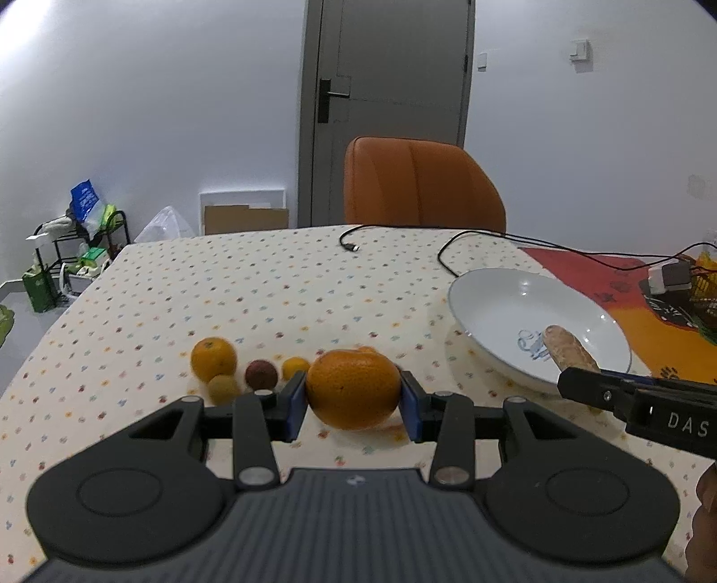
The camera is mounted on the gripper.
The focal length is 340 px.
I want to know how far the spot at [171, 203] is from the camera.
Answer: 1551 mm
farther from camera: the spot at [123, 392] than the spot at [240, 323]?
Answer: No
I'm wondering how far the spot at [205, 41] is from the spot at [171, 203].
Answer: 889 mm
